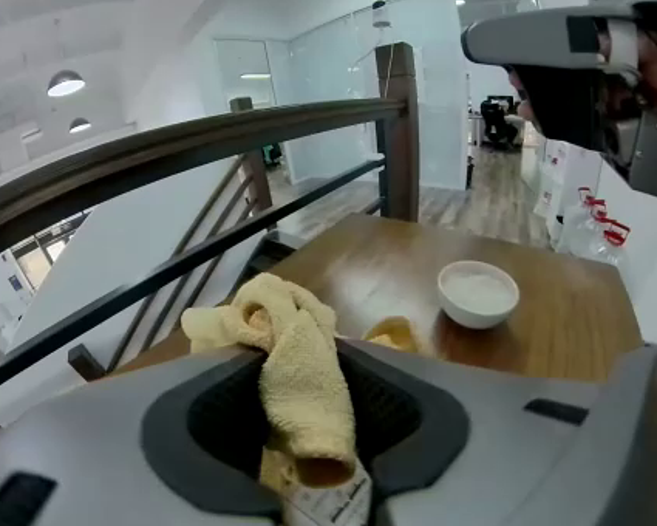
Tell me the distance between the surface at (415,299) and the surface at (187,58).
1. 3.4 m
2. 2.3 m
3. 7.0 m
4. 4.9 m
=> 1
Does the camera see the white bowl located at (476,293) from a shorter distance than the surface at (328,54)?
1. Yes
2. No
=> 1
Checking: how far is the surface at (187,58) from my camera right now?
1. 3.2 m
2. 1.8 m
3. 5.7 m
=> 2
